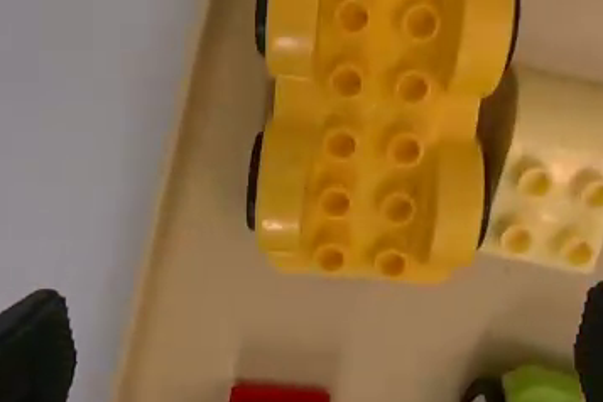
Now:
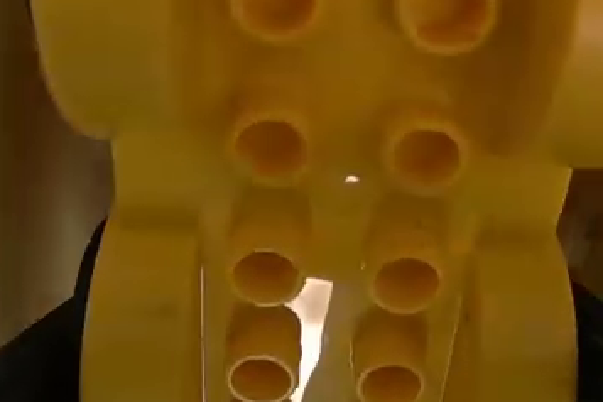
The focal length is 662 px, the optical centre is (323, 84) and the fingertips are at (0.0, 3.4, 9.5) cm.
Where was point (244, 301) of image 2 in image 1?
[331, 159]
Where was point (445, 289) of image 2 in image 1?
[422, 154]
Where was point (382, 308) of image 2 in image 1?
[394, 164]
